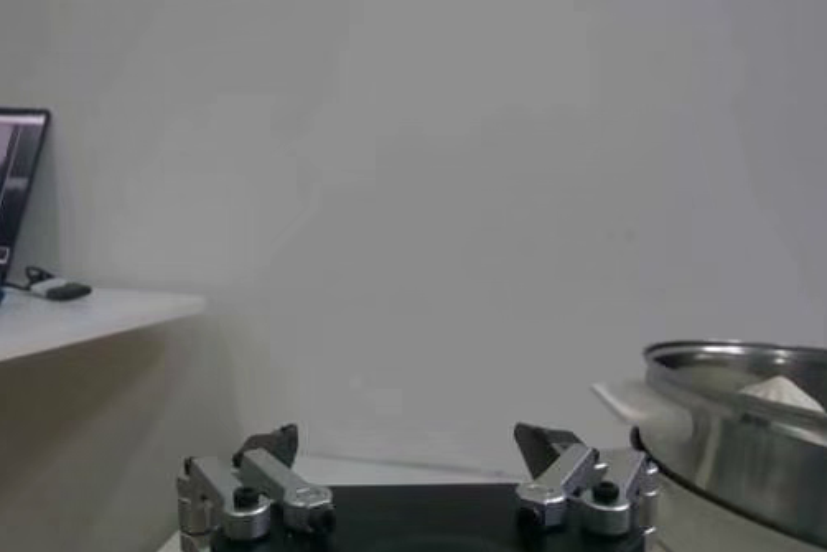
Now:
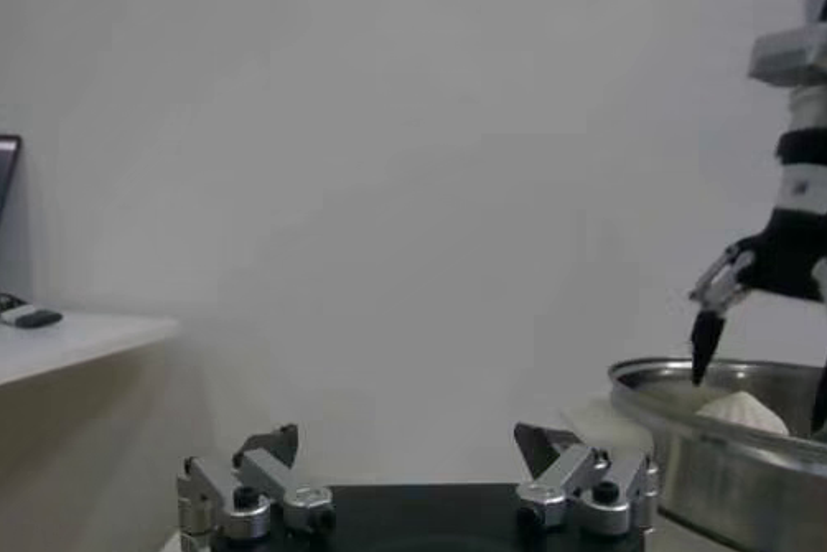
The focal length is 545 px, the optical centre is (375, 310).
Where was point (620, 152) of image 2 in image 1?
[654, 130]
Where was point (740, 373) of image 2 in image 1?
[779, 358]
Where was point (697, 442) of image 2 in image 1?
[738, 422]
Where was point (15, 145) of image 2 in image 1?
[44, 120]
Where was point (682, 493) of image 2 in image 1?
[722, 474]
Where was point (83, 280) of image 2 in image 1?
[109, 256]
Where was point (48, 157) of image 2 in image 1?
[76, 132]
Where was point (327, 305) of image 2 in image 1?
[351, 283]
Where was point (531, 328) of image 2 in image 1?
[558, 310]
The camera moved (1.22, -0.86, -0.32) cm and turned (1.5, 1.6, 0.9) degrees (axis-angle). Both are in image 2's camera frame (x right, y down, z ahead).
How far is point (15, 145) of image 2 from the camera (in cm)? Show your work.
In image 1: (44, 120)
Lens distortion: small
Without the rotation = (44, 120) rotated by (-1.5, -1.6, -0.9) degrees = (23, 138)
Parallax in x = 23 - 15 = 8 px, too small to triangulate
Estimated depth ≈ 71.6 cm
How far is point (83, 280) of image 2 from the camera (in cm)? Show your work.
In image 1: (109, 256)
Lens distortion: small
Without the rotation = (109, 256) rotated by (-1.5, -1.6, -0.9) degrees = (90, 274)
Parallax in x = 90 - 83 = 7 px, too small to triangulate
Estimated depth ≈ 73.2 cm
